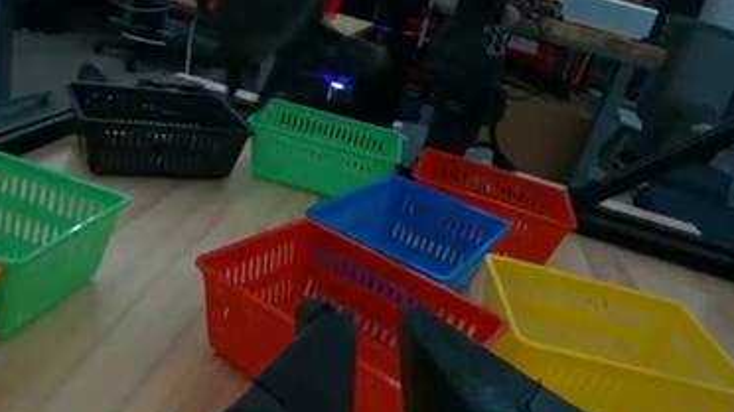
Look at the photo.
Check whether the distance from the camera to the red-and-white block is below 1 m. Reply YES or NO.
not in this picture
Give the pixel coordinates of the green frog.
no green frog visible
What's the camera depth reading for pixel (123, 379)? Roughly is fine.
0.32 m
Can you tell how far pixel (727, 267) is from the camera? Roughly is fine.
0.75 m
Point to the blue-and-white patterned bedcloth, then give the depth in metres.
no blue-and-white patterned bedcloth in this image
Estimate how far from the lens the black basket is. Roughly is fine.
0.57 m
